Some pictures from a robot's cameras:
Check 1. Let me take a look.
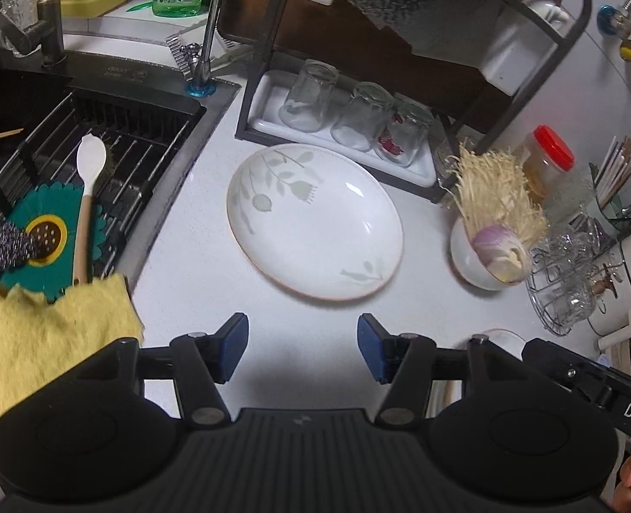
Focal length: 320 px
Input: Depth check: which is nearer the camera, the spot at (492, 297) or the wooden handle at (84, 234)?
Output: The wooden handle at (84, 234)
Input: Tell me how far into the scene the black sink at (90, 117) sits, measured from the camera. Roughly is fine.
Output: 15 inches
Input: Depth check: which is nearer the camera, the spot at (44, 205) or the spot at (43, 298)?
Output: The spot at (43, 298)
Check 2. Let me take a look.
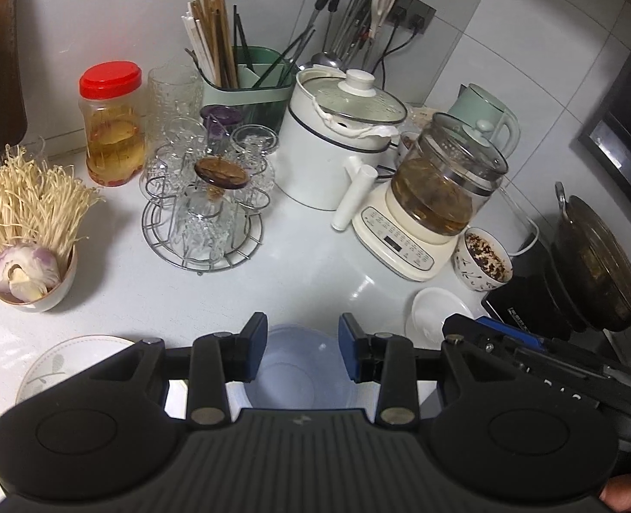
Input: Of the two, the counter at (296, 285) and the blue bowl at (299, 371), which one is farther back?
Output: The counter
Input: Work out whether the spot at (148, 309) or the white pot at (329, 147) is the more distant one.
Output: The white pot at (329, 147)
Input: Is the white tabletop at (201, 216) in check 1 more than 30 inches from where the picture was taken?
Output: No
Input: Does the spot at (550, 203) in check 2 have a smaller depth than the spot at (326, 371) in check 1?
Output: No
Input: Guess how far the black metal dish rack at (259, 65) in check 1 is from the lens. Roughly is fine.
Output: 11 inches
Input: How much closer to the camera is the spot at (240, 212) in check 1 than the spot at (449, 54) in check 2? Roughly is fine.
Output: 21 inches
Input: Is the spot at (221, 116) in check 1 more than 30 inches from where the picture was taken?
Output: No
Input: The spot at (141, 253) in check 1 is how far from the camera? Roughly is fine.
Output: 10 inches
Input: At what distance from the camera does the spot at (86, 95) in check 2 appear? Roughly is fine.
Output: 12 inches
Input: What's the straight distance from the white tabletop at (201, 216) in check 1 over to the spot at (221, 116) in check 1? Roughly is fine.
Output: 6 inches
